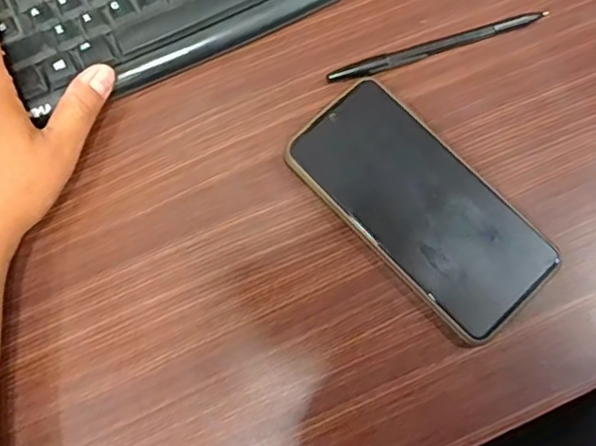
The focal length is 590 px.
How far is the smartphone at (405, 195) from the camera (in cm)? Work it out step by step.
Opposite edges: (324, 108), (522, 305)
Actual size parallel to the image plane ≈ 16.9 cm
Size in the image = √((522 − 324)² + (305 − 108)²) = 279 px
Depth = focal length × actual size / size in the image = 590 × 16.9 / 279 = 35.7 cm
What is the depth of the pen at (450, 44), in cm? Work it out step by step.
Opposite edges: (325, 79), (548, 13)
Actual size parallel to the image plane ≈ 15.1 cm
Size in the image = √((548 − 325)² + (79 − 13)²) = 233 px
Depth = focal length × actual size / size in the image = 590 × 15.1 / 233 = 38.2 cm
